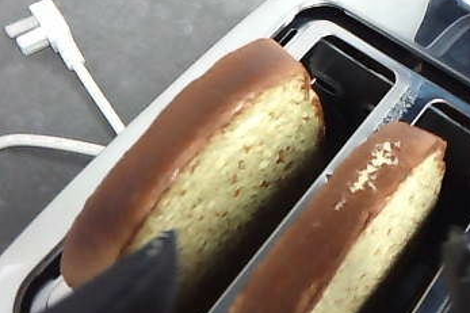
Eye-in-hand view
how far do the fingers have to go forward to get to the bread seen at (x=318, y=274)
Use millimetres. About 14 mm.
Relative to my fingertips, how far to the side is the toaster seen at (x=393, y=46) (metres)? Roughly 0.03 m right.
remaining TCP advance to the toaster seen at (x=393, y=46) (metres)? 0.13 m more.
